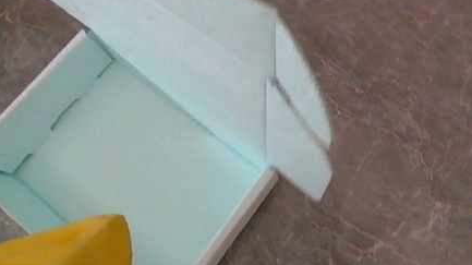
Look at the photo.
forward distance from fingertips along the approach axis to the paper box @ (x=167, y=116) ... 179mm
the paper box lateral side relative to the gripper ... left
